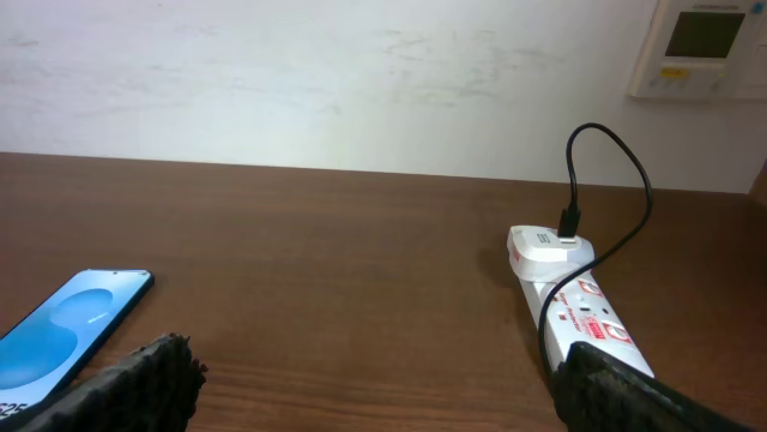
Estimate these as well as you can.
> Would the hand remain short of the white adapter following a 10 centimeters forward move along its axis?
yes
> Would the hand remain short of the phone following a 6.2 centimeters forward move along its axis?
yes
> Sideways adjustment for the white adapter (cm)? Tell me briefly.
Roughly 14.7 centimeters to the right.
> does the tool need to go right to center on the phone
no
